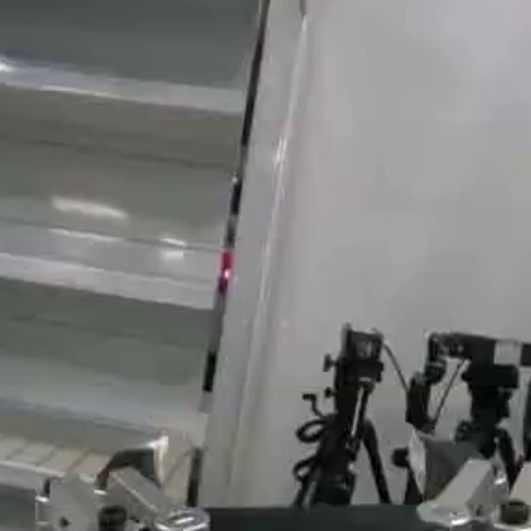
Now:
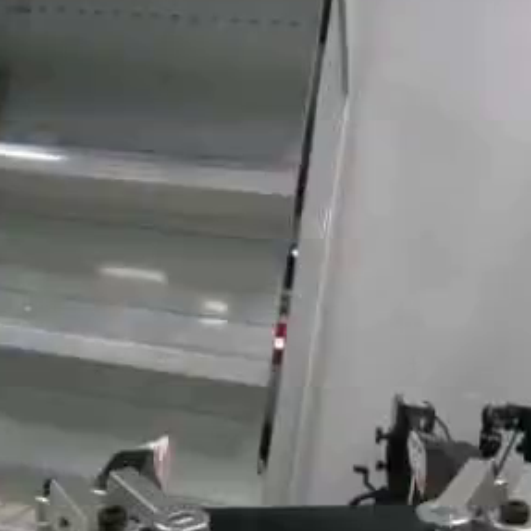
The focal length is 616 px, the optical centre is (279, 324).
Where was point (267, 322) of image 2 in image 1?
[213, 247]
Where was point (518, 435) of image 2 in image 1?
[464, 363]
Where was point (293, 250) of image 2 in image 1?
[238, 176]
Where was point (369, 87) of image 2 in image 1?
[327, 5]
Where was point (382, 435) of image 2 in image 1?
[330, 362]
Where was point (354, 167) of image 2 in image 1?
[310, 90]
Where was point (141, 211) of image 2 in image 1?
[86, 130]
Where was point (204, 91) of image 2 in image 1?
[153, 2]
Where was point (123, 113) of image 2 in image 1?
[65, 23]
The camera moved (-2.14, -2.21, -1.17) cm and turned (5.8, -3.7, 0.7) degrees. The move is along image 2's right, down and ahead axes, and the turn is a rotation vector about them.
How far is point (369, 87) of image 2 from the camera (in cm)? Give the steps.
In image 1: (327, 5)
Lens distortion: small
Without the rotation = (327, 5) rotated by (-5.8, 3.7, -0.7) degrees = (361, 78)
Parallax in y = 78 - 87 = -9 px, too small to triangulate
Estimated depth ~ 163.8 cm
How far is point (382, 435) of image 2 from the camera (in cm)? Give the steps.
In image 1: (330, 362)
Lens distortion: small
Without the rotation = (330, 362) rotated by (-5.8, 3.7, -0.7) degrees = (372, 425)
Parallax in x = 372 - 382 = -10 px
Pixels from centre = 372 - 279 = 93 px
Depth = (focal length * move right - pixels from centre * move ahead) / parallax = (616 * (-2.14) - 93 * (-1.17)) / (-10) = (-1318.24 - (-108.81)) / (-10) = -1209.43 / (-10) = 120.9 cm
